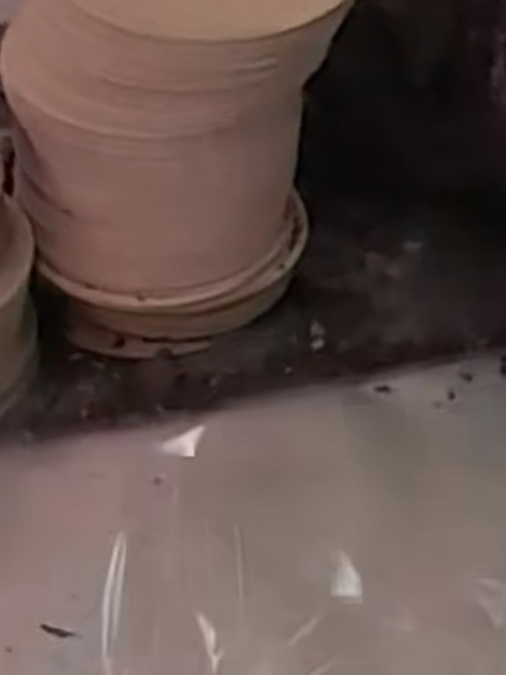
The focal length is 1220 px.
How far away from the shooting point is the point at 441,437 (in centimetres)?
67.4

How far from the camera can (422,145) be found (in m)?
0.818

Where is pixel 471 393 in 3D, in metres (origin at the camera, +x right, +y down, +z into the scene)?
(0.123, 0.033, 0.710)

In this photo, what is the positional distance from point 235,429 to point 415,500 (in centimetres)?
10.4

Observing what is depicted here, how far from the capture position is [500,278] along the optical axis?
0.771m

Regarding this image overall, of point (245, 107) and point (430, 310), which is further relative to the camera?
point (430, 310)

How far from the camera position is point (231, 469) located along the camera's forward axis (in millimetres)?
623

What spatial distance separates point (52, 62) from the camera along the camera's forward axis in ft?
2.003

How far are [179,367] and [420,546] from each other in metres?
0.185

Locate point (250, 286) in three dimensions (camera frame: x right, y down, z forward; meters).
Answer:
(-0.002, -0.028, 0.705)

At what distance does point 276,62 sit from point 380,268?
0.222 m

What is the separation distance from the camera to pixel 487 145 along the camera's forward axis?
0.805m

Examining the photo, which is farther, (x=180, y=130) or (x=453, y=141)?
(x=453, y=141)

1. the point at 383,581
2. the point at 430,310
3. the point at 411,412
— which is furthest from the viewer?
the point at 430,310

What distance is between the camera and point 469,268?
0.782 m

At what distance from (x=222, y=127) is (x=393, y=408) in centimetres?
18.2

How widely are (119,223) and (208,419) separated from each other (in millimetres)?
116

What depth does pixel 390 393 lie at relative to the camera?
70.1 centimetres

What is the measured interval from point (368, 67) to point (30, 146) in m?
0.245

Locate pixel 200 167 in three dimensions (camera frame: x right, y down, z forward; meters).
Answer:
(-0.027, -0.083, 0.625)

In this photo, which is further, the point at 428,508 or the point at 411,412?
the point at 411,412

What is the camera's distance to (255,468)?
62.4 cm

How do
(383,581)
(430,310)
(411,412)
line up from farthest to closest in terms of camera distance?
(430,310) → (411,412) → (383,581)
